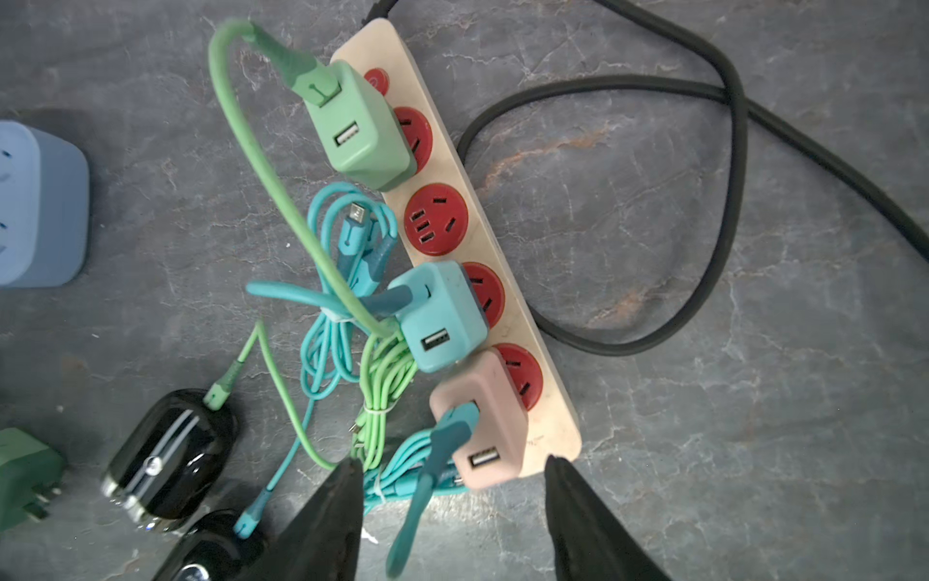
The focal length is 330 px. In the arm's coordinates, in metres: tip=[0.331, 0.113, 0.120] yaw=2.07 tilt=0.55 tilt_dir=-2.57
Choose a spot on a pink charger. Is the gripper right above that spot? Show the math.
Pink charger: at (483, 418)
Where the gripper would land: (457, 464)
Gap right in the image ≈ 0.009 m
Gap up in the image ≈ 0.006 m
Image right, in the arm's axes = (cos(yaw), sin(yaw)) = (cos(2.07), sin(2.07)) = (-0.479, 0.878)
Image up, in the arm's axes = (-sin(yaw), cos(yaw)) = (-0.878, -0.479)
Move = gap right × image right + gap up × image up = 0.009 × (-0.479, 0.878) + 0.006 × (-0.878, -0.479) = (-0.010, 0.005) m
New position = tip + move = (0.331, 0.113) + (-0.010, 0.005) = (0.321, 0.118) m
Distance to move = √((-0.010)² + 0.005²) = 0.011 m
Lined up (within 0.02 m)? 0.011 < 0.02, so yes
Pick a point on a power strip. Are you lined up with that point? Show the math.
Power strip: at (555, 432)
Where the gripper would land: (457, 464)
Gap right in the image ≈ 0.049 m
Gap up in the image ≈ -0.013 m (as if seen from straight overhead; perspective puts the point's pixel above the landing spot)
Image right, in the arm's axes = (cos(yaw), sin(yaw)) = (cos(2.07), sin(2.07)) = (-0.479, 0.878)
Image up, in the arm's axes = (-sin(yaw), cos(yaw)) = (-0.878, -0.479)
Move = gap right × image right + gap up × image up = 0.049 × (-0.479, 0.878) + (-0.013) × (-0.878, -0.479) = (-0.012, 0.049) m
New position = tip + move = (0.331, 0.113) + (-0.012, 0.049) = (0.319, 0.162) m
Distance to move = √((-0.012)² + 0.049²) = 0.050 m
Lined up (within 0.02 m)? 0.050 ≥ 0.02, so no
